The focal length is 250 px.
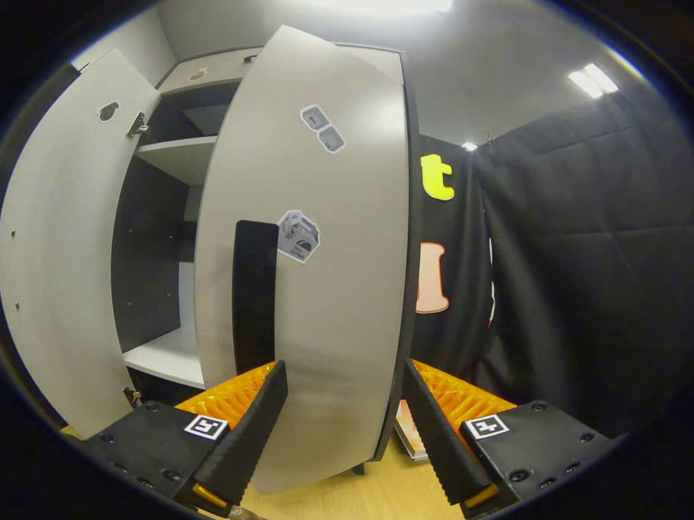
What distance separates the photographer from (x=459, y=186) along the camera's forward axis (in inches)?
41.15

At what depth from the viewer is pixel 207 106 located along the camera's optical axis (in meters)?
0.393

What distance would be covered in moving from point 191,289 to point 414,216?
59.4 cm

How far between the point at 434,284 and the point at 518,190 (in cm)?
57.3

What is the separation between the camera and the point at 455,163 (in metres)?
1.069

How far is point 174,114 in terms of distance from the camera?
1.163 feet

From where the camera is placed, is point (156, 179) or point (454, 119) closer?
point (156, 179)

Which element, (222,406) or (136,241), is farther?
(136,241)

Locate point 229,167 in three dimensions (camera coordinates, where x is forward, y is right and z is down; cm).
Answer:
(21.9, -12.2, -11.0)

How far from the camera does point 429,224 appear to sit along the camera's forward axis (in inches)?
37.40

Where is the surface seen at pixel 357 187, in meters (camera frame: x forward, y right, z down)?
(0.276, 0.013, -0.097)

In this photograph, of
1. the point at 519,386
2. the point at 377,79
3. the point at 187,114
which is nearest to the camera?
the point at 377,79

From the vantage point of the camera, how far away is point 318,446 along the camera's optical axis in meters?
0.261

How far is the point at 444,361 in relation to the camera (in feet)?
2.889

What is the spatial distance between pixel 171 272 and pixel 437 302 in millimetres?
897

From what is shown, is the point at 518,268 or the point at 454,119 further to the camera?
the point at 454,119

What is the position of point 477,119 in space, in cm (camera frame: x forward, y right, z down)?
(103.0, 73.7, -89.3)

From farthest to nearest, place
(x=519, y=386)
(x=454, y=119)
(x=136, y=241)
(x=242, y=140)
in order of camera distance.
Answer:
(x=454, y=119) > (x=519, y=386) > (x=136, y=241) > (x=242, y=140)

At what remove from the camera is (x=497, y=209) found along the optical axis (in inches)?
36.41

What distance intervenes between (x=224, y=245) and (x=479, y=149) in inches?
50.84

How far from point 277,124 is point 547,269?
0.939 m

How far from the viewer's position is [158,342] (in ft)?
1.319

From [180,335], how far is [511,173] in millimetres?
1333
